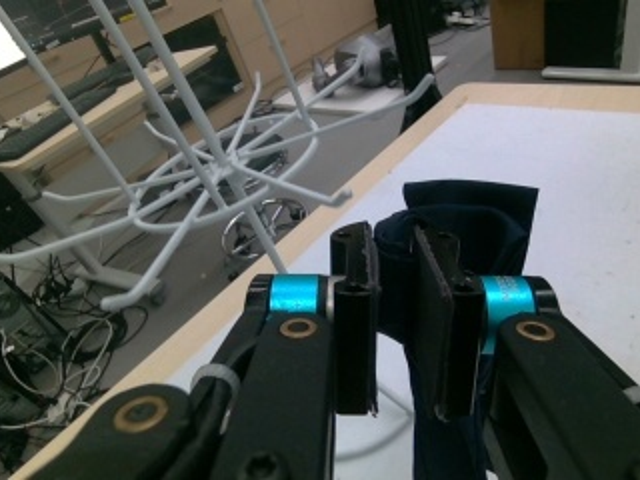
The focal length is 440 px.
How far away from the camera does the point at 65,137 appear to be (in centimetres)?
120.3

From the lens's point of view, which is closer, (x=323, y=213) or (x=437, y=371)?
(x=437, y=371)

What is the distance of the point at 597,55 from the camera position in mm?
1889

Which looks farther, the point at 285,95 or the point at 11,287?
the point at 285,95

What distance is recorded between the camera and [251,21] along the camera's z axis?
2644 millimetres

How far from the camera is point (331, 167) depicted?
205.8cm

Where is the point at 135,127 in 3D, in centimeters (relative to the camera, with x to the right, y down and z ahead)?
(-75.3, -46.3, 182.3)

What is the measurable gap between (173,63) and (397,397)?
0.842 ft

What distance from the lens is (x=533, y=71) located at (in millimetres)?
2123

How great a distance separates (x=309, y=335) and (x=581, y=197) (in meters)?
0.433

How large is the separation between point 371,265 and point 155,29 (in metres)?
0.155

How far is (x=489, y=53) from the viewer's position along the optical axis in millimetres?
2459

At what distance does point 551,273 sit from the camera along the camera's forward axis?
0.355 meters

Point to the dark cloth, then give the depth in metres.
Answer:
(469, 227), 0.139 metres

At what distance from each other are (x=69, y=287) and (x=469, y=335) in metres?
2.005

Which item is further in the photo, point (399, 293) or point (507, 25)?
point (507, 25)

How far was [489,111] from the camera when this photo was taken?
23.60 inches

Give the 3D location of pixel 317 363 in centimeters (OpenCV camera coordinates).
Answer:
(0.0, 1.8, 6.3)
